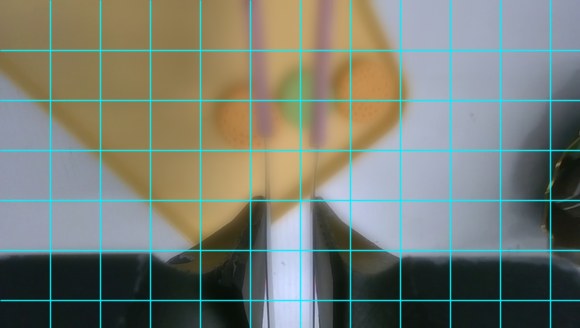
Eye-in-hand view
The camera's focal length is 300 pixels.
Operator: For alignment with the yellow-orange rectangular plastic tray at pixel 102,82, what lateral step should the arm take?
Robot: It comes to 12.7 cm to the left.
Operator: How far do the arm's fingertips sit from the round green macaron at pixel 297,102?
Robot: 10.7 cm.
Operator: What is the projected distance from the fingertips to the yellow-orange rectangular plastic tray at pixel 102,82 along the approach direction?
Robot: Roughly 8.7 cm.
